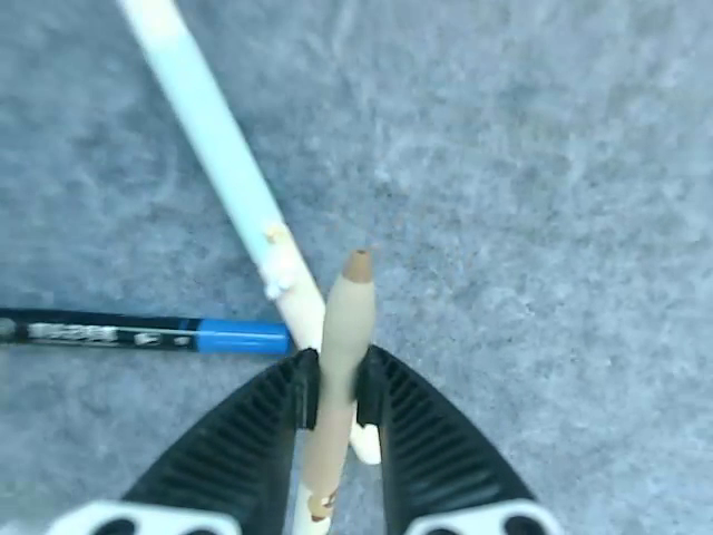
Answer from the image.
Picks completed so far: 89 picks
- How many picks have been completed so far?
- So far, 89 picks have been completed.
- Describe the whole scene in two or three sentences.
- Two dark gripper fingers reach in from the bottom edge and hold a beige, pen-shaped object with a tan tip. Behind it, a long stick that is pale blue-green and cream lies at a slant on a mottled grey surface. A black marker with a blue end lies to the left, and the right side of the surface is clear.
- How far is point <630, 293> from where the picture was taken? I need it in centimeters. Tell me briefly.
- The depth of point <630, 293> is 14.0 centimeters.
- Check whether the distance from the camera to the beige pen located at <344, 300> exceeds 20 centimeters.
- no
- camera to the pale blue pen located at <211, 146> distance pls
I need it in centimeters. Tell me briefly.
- The pale blue pen located at <211, 146> is at a depth of 12.4 centimeters.
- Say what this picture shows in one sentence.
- A gripper holds a beige pen-like stick above a mottled grey surface, where a black and blue marker and a pale stick are lying.
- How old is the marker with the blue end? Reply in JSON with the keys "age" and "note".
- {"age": null, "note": "The photo can't show how old the marker is."}
